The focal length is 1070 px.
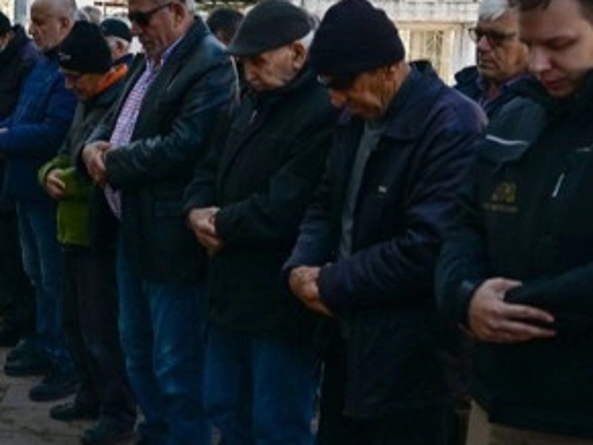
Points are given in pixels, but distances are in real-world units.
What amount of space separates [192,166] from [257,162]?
591 millimetres

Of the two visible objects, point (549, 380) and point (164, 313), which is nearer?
point (549, 380)

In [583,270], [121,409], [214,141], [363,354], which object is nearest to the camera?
[583,270]

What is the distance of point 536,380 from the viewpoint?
2.50 meters

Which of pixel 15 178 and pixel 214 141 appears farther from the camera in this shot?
pixel 15 178

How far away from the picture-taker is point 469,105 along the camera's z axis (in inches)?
121

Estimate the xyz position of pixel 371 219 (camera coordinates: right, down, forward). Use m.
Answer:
(0.21, -0.01, 3.04)

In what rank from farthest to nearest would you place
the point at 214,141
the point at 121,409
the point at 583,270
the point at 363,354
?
the point at 121,409, the point at 214,141, the point at 363,354, the point at 583,270

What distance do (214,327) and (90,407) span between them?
1.72m

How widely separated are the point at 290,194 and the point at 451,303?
0.89 metres

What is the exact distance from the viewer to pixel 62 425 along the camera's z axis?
503 centimetres

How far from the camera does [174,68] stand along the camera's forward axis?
416 centimetres

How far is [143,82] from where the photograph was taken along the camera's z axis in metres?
4.43

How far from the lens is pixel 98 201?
4467mm

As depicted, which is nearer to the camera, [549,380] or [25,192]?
[549,380]

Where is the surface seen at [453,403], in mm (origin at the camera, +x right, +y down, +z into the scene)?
(434, 506, 3106)

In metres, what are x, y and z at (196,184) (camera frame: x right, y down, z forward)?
(-0.36, -0.14, 3.85)

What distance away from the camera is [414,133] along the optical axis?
9.76 feet

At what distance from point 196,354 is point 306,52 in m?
1.31

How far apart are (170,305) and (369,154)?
1327 mm

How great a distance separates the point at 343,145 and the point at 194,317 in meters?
1.19

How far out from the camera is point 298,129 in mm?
3437

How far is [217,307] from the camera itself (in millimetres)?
3572
